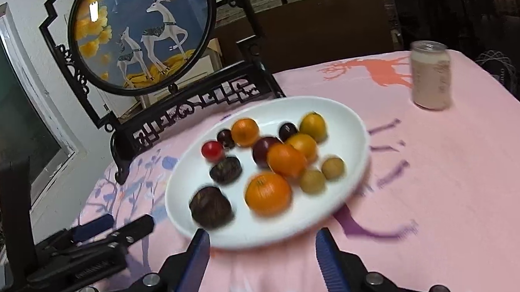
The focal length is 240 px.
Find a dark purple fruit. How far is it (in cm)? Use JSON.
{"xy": [260, 148], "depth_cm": 27.9}
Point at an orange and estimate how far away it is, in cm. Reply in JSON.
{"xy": [268, 192], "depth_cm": 22.0}
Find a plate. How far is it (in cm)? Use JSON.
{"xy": [249, 230], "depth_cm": 23.5}
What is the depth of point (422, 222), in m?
0.17
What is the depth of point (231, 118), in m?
0.38
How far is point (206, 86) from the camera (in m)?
0.43
